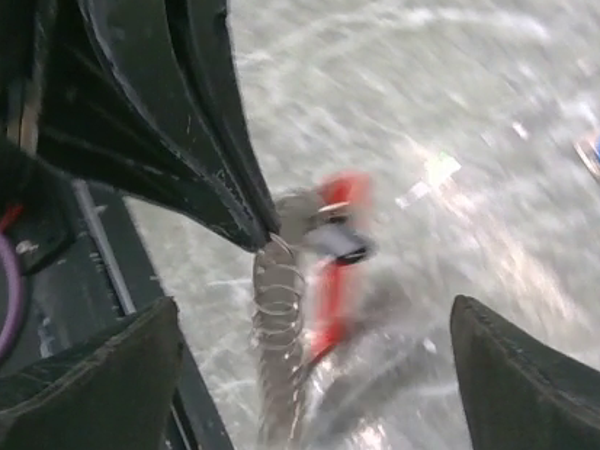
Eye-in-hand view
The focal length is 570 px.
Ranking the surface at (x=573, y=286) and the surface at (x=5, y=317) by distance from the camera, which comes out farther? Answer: The surface at (x=5, y=317).
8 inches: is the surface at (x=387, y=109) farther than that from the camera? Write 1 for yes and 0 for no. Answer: 1
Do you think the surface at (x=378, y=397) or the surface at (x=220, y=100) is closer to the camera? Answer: The surface at (x=220, y=100).
